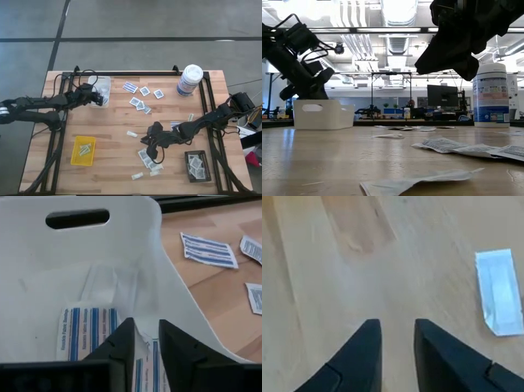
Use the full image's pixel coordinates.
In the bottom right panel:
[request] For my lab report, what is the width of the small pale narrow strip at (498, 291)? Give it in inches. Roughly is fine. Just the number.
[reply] 1
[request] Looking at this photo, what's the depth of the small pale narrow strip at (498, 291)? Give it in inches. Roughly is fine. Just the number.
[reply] 8
